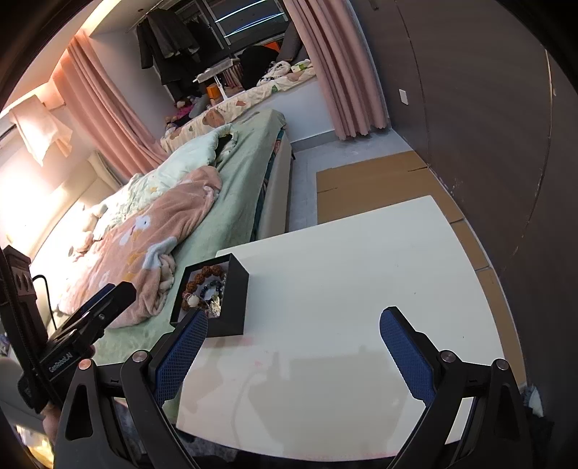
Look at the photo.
Report the depth value at point (289, 98).
Options: 2.49 m | 1.41 m | 0.45 m | 0.80 m
1.41 m
Is point (141, 90) or is point (249, 245) the farther one from the camera?
Options: point (141, 90) | point (249, 245)
point (141, 90)
Say how much deeper point (353, 150) sits than point (456, 99).
Options: 3.64 m | 1.86 m | 0.96 m
0.96 m
Camera-to-point (149, 342) range?
Options: 0.18 m | 0.37 m
0.37 m
Kindly provide the distance between point (289, 98) and point (353, 150).
Options: 0.44 m | 0.63 m
0.63 m
For this image, determine the depth of point (336, 156).
Options: 2.57 m | 1.48 m
1.48 m
Compute the norm of the vector from point (249, 245) to point (141, 90).
Options: 2.38 m | 5.98 m | 9.48 m | 3.78 m
2.38 m
Tell me how far it is between point (456, 99) and point (336, 156).
Options: 1.03 m | 1.82 m
1.03 m
